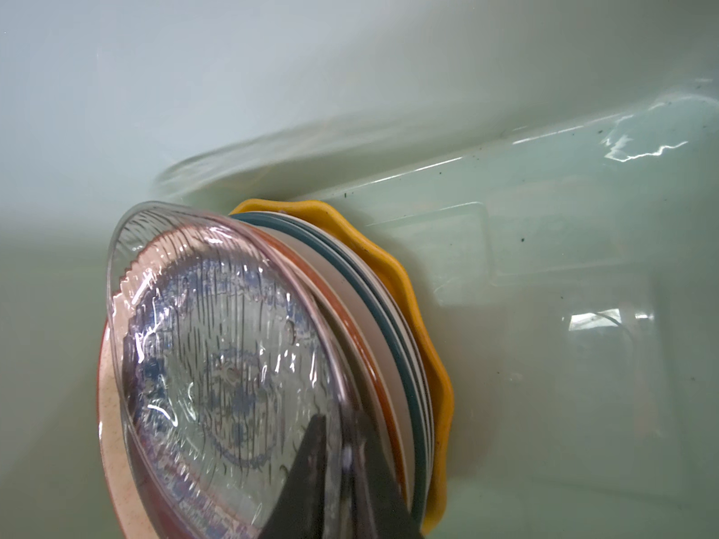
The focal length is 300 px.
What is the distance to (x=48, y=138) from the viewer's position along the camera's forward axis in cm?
9.2

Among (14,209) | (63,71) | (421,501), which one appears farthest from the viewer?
(14,209)

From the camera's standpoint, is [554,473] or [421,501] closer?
[421,501]

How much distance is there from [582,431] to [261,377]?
135 millimetres

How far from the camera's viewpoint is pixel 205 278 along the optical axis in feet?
0.403

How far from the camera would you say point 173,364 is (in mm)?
145

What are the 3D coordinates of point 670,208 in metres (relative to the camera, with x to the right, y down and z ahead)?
(0.115, -0.022, 0.121)

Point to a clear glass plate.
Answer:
(218, 336)

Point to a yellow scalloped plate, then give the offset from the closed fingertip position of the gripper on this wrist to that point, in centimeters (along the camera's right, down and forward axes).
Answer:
(441, 395), offset (4.3, 0.3, 3.7)

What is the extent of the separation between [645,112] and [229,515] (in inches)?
9.34

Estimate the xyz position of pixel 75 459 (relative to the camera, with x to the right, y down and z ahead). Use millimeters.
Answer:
(-164, 102, 165)

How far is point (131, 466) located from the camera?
0.529ft

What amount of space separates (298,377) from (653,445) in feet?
0.455

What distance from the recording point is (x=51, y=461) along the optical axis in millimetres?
156

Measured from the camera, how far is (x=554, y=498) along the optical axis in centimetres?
14.1

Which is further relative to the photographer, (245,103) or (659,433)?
(659,433)

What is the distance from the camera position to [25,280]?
0.150 m

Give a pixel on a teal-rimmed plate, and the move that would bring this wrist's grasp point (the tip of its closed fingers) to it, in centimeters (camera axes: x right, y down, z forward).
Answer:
[372, 299], offset (1.3, -3.7, 1.6)

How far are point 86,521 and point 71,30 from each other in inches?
9.25

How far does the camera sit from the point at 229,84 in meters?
0.077
